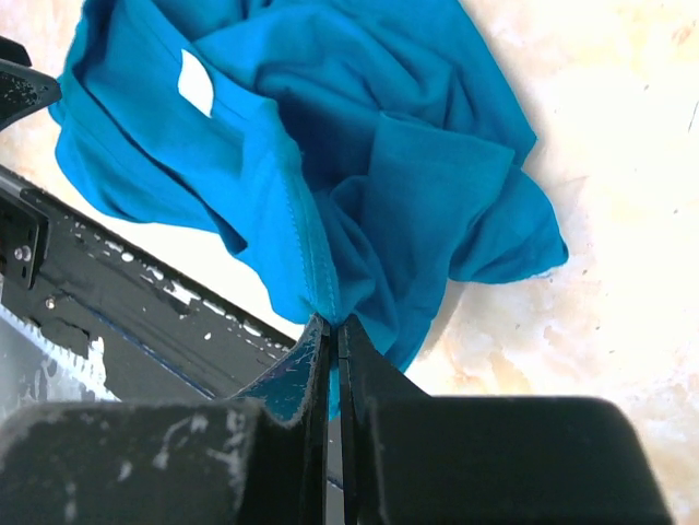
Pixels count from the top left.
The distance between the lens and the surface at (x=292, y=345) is twenty-seven centimetres.
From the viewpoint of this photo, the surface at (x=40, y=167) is thirty-seven centimetres away.
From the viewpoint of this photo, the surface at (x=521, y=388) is twenty-one centimetres away.
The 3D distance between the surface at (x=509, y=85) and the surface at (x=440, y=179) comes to six centimetres.
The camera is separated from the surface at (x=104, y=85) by twenty-four centimetres.
